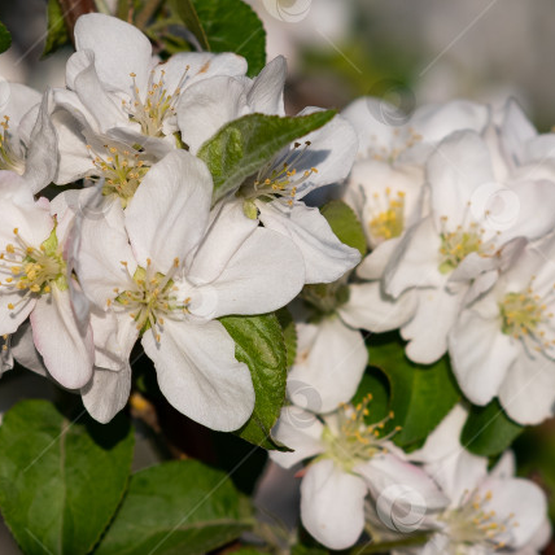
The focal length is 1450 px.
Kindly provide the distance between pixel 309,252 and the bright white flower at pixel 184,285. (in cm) It comes to 2.0cm.
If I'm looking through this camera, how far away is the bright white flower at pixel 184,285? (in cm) 22.8cm, roughly.
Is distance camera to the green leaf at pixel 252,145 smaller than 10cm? nope
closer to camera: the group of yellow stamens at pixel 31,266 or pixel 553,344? The group of yellow stamens at pixel 31,266 is the nearer one.
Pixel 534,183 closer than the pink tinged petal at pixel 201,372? nope
